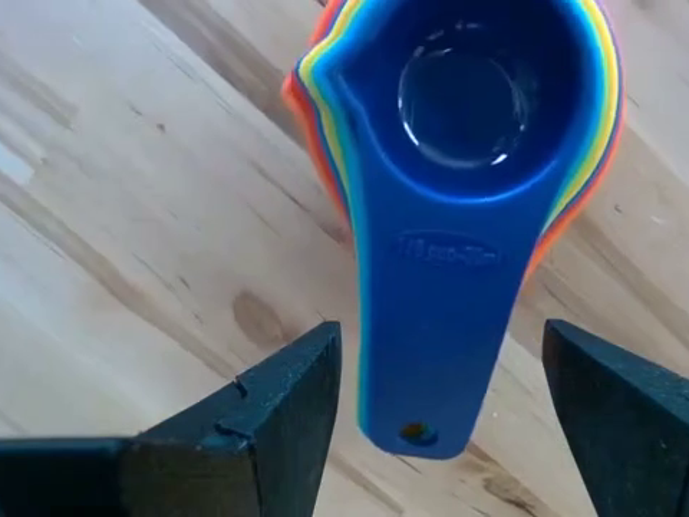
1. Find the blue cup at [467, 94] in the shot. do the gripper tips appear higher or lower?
lower
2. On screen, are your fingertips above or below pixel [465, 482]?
above
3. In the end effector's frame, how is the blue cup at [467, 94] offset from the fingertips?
right 5 mm, up 54 mm and forward 29 mm
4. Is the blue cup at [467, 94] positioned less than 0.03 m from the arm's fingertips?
no
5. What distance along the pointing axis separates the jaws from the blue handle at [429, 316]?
about 10 mm
